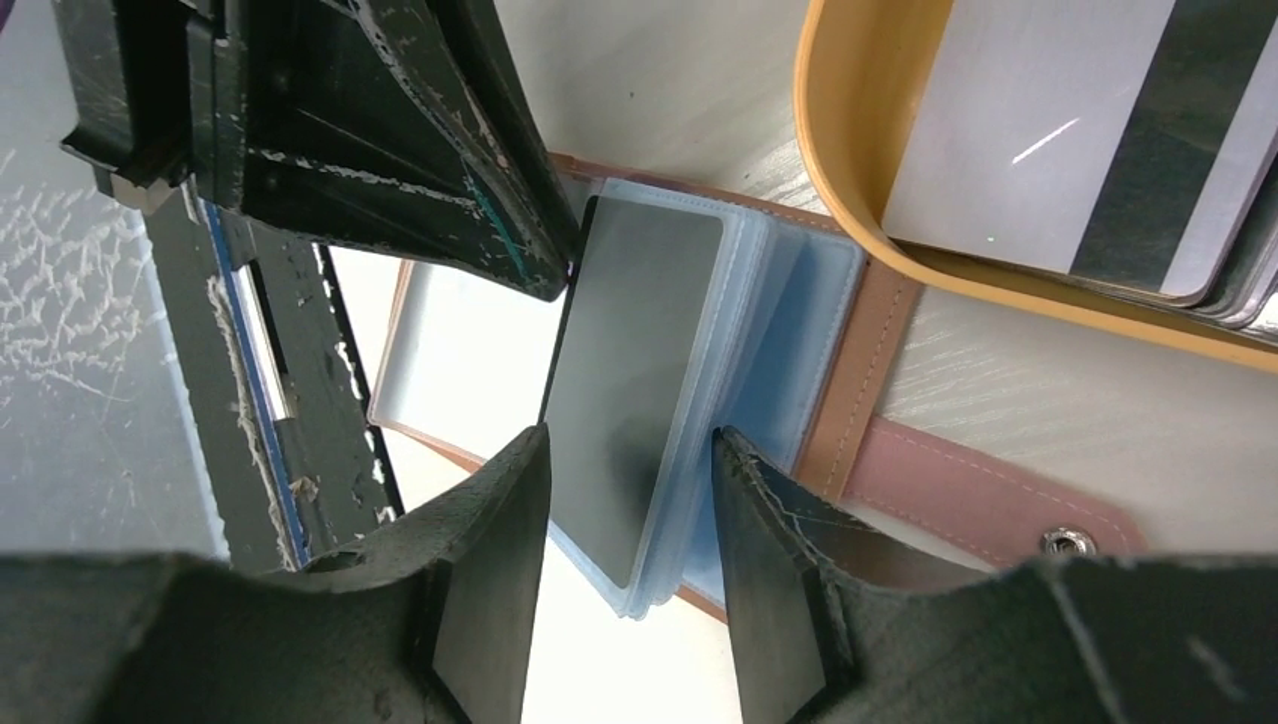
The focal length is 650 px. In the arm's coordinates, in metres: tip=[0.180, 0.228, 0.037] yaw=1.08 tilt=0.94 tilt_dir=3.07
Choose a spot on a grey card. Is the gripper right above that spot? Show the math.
Grey card: pixel (626, 377)
Where the gripper would land: (630, 436)
Offset right in the image ≈ -0.003 m
Offset up in the image ≈ 0.013 m
Image right, in the arm's axes = (cos(yaw), sin(yaw)) = (cos(1.08), sin(1.08)) = (0.471, 0.882)
Image up, in the arm's axes = (-sin(yaw), cos(yaw)) = (-0.882, 0.471)
Move = offset right · image right + offset up · image up = -0.003 · (0.471, 0.882) + 0.013 · (-0.882, 0.471) = (-0.013, 0.003) m
Target = tip + move = (0.180, 0.228) + (-0.013, 0.003) = (0.167, 0.231) m
Distance to move = √((-0.013)² + 0.003²) = 0.013 m
Lined up (within 0.02 m)? 0.013 < 0.02, so yes
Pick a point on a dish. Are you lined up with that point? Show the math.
Dish: pixel (820, 151)
Where the gripper would land: (630, 436)
Offset right in the image ≈ 0.045 m
Offset up in the image ≈ 0.057 m
Image right, in the arm's axes = (cos(yaw), sin(yaw)) = (cos(1.08), sin(1.08)) = (0.471, 0.882)
Image up, in the arm's axes = (-sin(yaw), cos(yaw)) = (-0.882, 0.471)
Move = offset right · image right + offset up · image up = 0.045 · (0.471, 0.882) + 0.057 · (-0.882, 0.471) = (-0.029, 0.067) m
Target = tip + move = (0.180, 0.228) + (-0.029, 0.067) = (0.151, 0.295) m
Distance to move = √((-0.029)² + 0.067²) = 0.073 m
Lined up (within 0.02 m)? 0.073 ≥ 0.02, so no
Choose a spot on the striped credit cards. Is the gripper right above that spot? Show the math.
Striped credit cards: pixel (1055, 138)
Where the gripper would land: (630, 436)
Offset right in the image ≈ 0.082 m
Offset up in the image ≈ 0.059 m
Image right, in the arm's axes = (cos(yaw), sin(yaw)) = (cos(1.08), sin(1.08)) = (0.471, 0.882)
Image up, in the arm's axes = (-sin(yaw), cos(yaw)) = (-0.882, 0.471)
Move = offset right · image right + offset up · image up = 0.082 · (0.471, 0.882) + 0.059 · (-0.882, 0.471) = (-0.013, 0.100) m
Target = tip + move = (0.180, 0.228) + (-0.013, 0.100) = (0.167, 0.328) m
Distance to move = √((-0.013)² + 0.100²) = 0.101 m
Lined up (within 0.02 m)? 0.101 ≥ 0.02, so no
